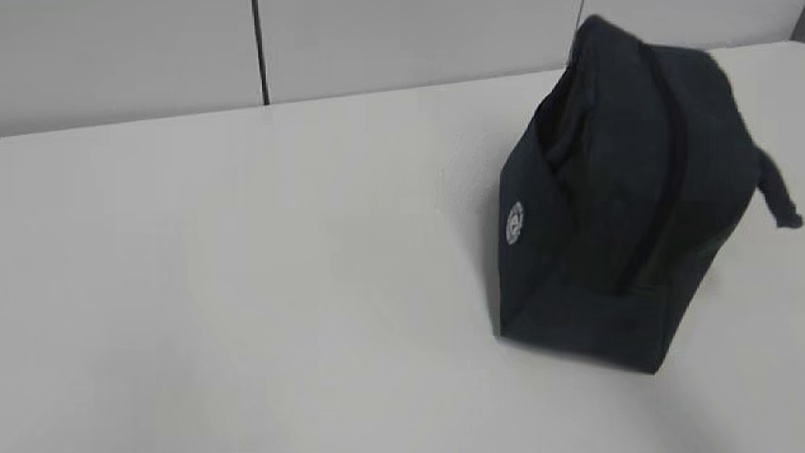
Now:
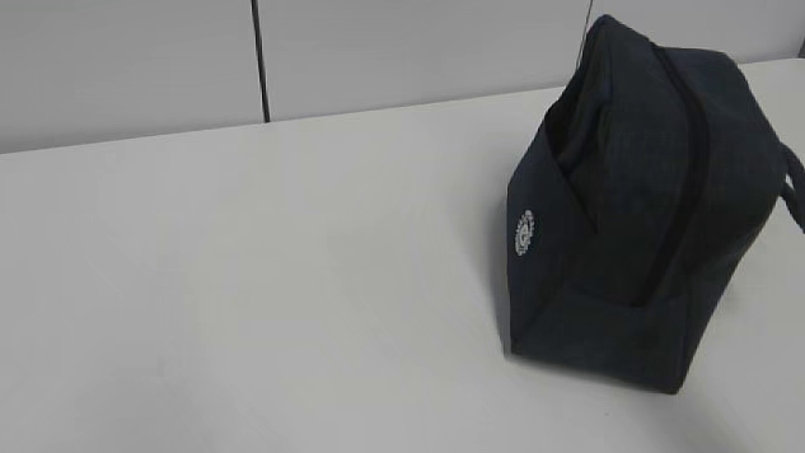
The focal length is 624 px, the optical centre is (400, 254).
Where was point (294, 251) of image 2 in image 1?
[295, 235]
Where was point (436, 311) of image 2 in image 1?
[431, 295]
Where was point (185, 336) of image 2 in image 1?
[192, 319]
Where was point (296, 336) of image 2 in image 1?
[298, 319]
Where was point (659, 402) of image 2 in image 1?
[639, 382]
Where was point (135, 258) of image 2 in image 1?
[142, 243]
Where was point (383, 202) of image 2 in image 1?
[380, 187]
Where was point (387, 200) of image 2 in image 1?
[384, 185]
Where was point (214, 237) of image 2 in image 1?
[218, 221]
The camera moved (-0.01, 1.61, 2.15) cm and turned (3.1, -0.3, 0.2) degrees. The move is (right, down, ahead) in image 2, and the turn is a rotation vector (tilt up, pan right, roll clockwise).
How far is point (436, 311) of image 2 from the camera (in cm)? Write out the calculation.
Match in image 1: (431, 295)
Lens distortion: small
Corrected for the turn = (431, 295) rotated by (-3.1, 0.3, -0.2) degrees = (435, 329)
Shift in y = 329 - 311 = 18 px
Pixels from centre = 329 - 254 = 75 px
Depth = (focal length * move down - pixels from centre * move ahead) / shift = (624 * 1.61 - 75 * 2.15) / 18 = (1004.64 - 161.25) / 18 = 843.39 / 18 = 46.9 cm
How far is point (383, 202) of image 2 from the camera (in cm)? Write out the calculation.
Match in image 1: (380, 187)
Lens distortion: small
Corrected for the turn = (380, 187) rotated by (-3.1, 0.3, -0.2) degrees = (383, 221)
Shift in y = 221 - 202 = 19 px
Pixels from centre = 221 - 254 = -33 px
Depth = (focal length * move down - pixels from centre * move ahead) / shift = (624 * 1.61 - (-33) * 2.15) / 19 = (1004.64 - (-70.95)) / 19 = 1075.59 / 19 = 56.6 cm
